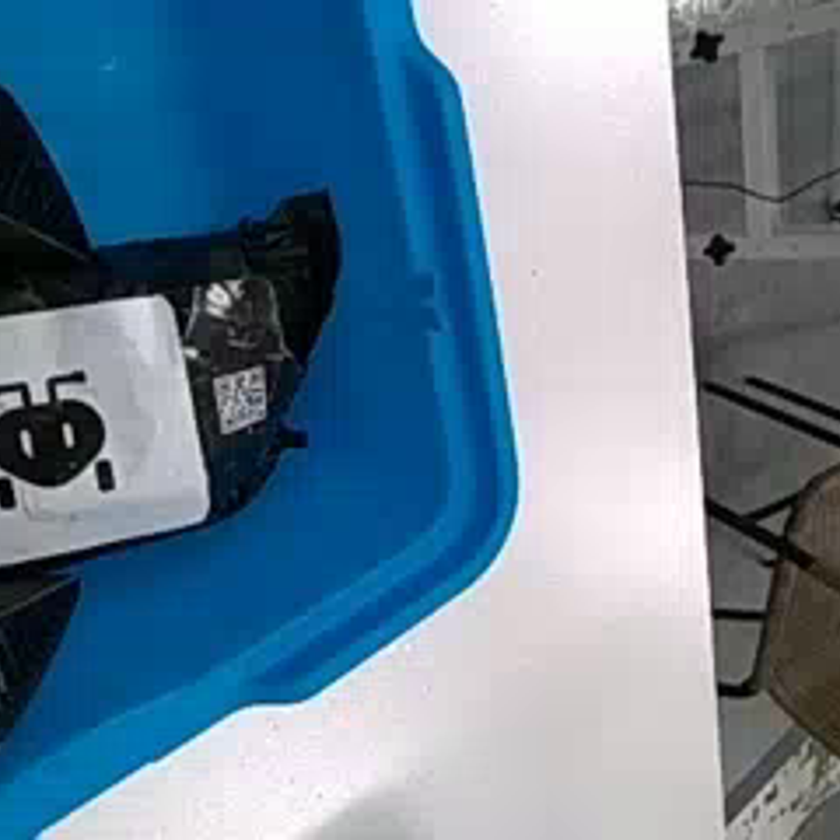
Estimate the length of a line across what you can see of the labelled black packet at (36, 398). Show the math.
True span ~ 6.3 cm
Edge pixels: (22, 271), (55, 559)
Span in the image = sqrt((55 - 22)**2 + (559 - 271)**2) = 290 px
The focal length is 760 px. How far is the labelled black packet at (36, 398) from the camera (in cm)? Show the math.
Depth = focal length * true span / span in the image = 760 * 6.3 / 290 = 16.5 cm
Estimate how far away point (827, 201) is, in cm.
182.9
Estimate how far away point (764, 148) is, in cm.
101.1
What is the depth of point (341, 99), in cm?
16.7
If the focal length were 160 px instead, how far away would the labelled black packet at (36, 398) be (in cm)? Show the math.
Depth = focal length * true span / span in the image = 160 * 6.3 / 290 = 3.5 cm
